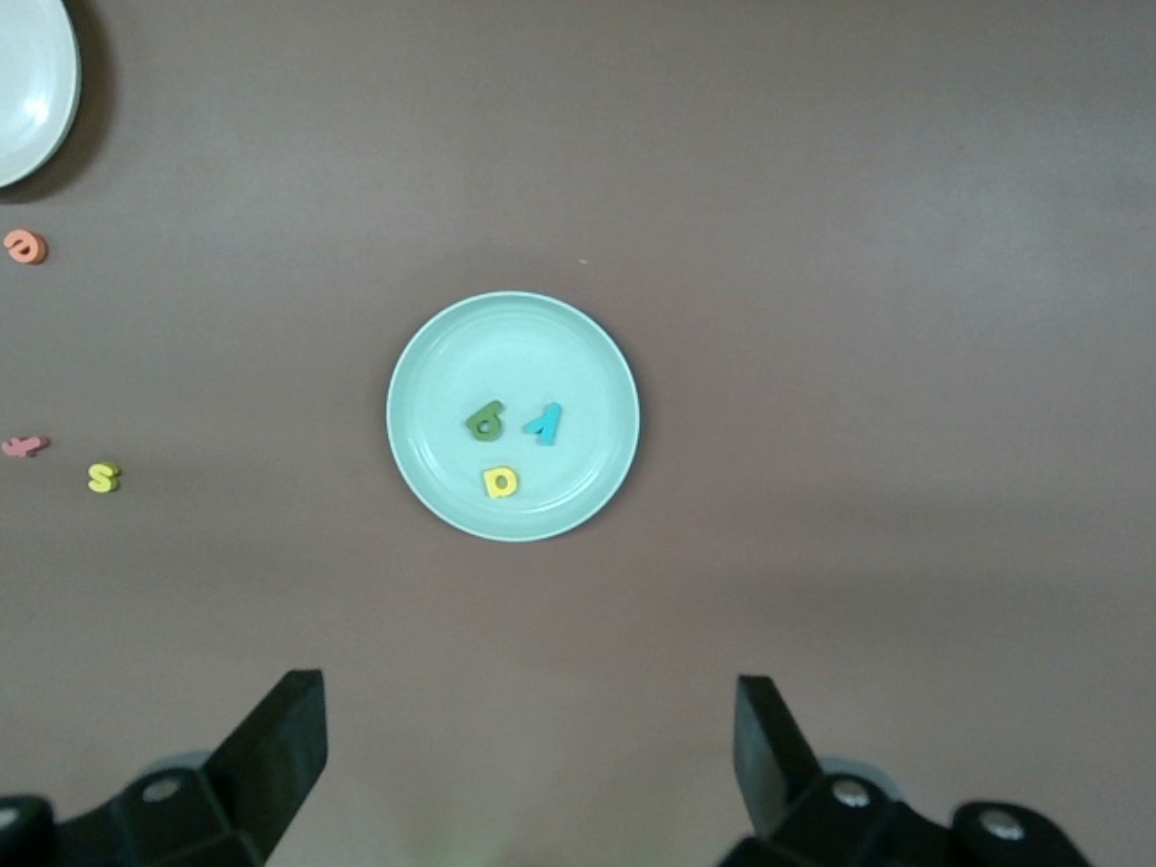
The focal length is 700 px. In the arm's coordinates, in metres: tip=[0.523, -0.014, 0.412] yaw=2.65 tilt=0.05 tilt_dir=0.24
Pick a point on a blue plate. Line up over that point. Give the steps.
Blue plate: pixel (524, 351)
Spot straight below the gripper: (583, 434)
Offset right in the picture ≈ -0.046 m
Offset up in the picture ≈ 0.067 m
Picture right, in the arm's axes = (cos(yaw), sin(yaw)) = (cos(2.65), sin(2.65)) = (-0.882, 0.472)
Picture up, in the arm's axes = (-sin(yaw), cos(yaw)) = (-0.472, -0.882)
Move = offset right · picture right + offset up · picture up = -0.046 · (-0.882, 0.472) + 0.067 · (-0.472, -0.882) = (0.009, -0.081) m
New position = tip + move = (0.523, -0.014) + (0.009, -0.081) = (0.532, -0.095) m
Length of the move = √(0.009² + (-0.081)²) = 0.081 m
Lined up before the move (within 0.02 m)? 0.081 ≥ 0.02, so no
